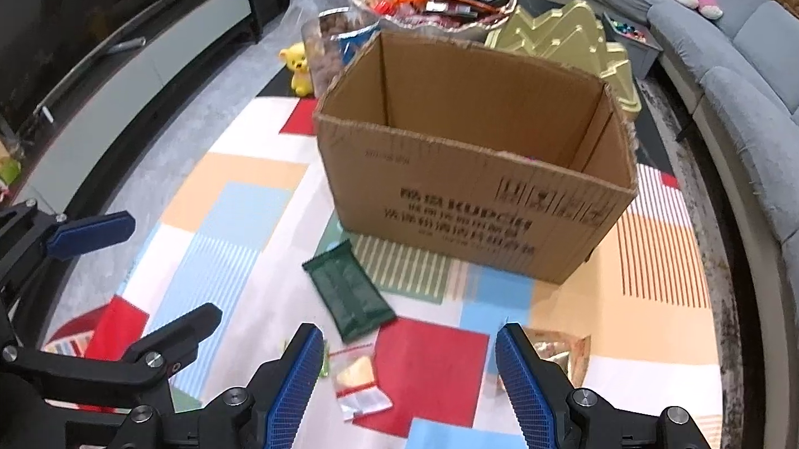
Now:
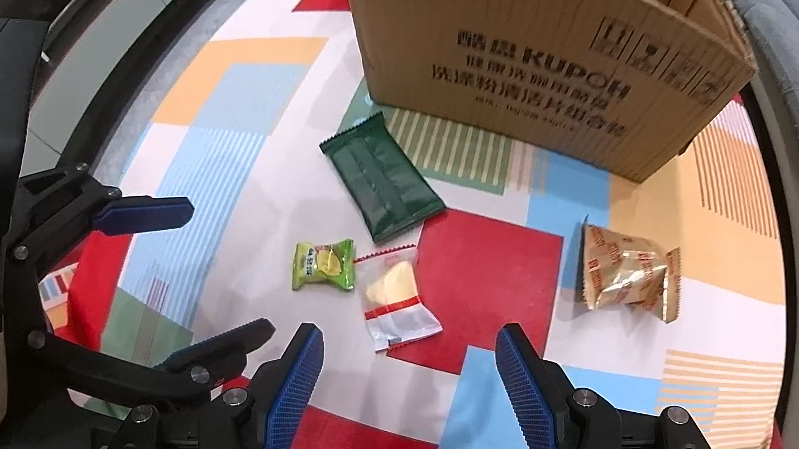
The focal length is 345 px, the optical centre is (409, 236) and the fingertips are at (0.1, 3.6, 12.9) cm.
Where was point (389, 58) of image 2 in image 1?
[353, 202]
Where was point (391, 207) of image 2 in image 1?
[355, 315]
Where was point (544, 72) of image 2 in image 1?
[465, 214]
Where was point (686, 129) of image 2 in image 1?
[586, 243]
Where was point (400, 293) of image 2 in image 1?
[361, 379]
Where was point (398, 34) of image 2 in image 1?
[358, 187]
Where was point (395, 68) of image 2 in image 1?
[357, 209]
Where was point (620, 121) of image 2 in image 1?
[529, 244]
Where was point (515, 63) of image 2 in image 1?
[443, 209]
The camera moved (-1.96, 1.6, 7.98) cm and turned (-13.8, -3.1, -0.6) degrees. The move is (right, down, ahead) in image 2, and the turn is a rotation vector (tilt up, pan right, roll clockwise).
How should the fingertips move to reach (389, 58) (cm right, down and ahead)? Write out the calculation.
Match in image 1: (353, 202)
Lens distortion: too large to triangulate
Depth ~ 20.7 cm
Right of the camera ~ -1.4 cm
Down from the camera ~ -11.8 cm
From the fingertips = (right, down, depth) - fingertips = (-1.4, -11.8, 20.7) - (0.1, 3.6, 12.9) = (-1.5, -15.4, 7.8) cm
If I closed now, would that point be between the fingertips? no
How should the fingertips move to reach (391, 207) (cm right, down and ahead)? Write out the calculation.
Match in image 1: (355, 315)
Lens distortion: too large to triangulate
Depth ~ 22.8 cm
Right of the camera = (x - centre x) * depth / focal length = (391 - 409) * 22.8 / 345 = -1.2 cm
Down from the camera = (y - centre y) * depth / focal length = (207 - 236) * 22.8 / 345 = -1.9 cm
From the fingertips = (right, down, depth) - fingertips = (-1.2, -1.9, 22.8) - (0.1, 3.6, 12.9) = (-1.3, -5.5, 9.9) cm
If I closed now, would that point be between the fingertips? no
